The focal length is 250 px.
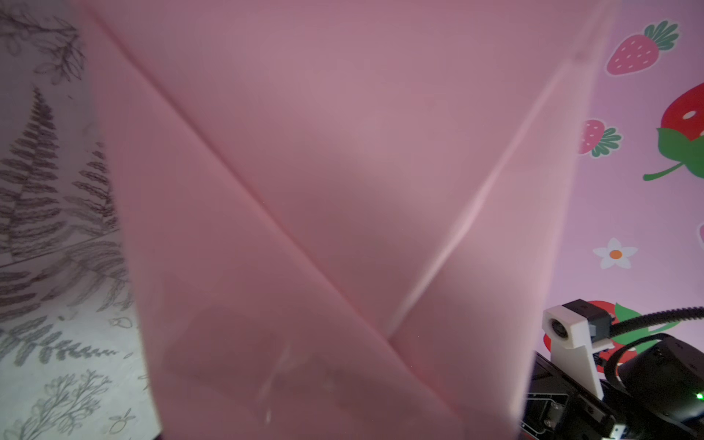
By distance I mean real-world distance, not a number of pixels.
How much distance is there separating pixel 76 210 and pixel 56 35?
2.33 inches

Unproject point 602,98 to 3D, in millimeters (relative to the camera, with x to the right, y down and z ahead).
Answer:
(537, -256, 508)

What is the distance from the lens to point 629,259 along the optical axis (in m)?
0.522

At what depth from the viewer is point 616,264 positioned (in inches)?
20.71

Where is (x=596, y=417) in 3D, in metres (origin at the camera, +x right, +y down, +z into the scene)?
(0.255, 0.174, 0.245)

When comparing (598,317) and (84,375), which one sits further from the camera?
(598,317)

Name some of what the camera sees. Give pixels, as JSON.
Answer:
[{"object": "paper", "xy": [342, 191]}]

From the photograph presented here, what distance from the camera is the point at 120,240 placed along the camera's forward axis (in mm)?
112

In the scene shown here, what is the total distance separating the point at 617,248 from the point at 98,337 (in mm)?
810

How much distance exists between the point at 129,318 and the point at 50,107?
0.283ft

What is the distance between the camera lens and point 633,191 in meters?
0.516

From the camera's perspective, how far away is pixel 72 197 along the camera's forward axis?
97mm

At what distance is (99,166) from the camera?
0.336 feet

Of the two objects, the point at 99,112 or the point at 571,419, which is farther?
the point at 571,419

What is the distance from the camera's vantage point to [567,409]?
0.259 metres

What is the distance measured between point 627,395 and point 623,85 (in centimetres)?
56.0

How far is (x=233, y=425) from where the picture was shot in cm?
6.8

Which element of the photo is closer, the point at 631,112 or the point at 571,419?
the point at 571,419
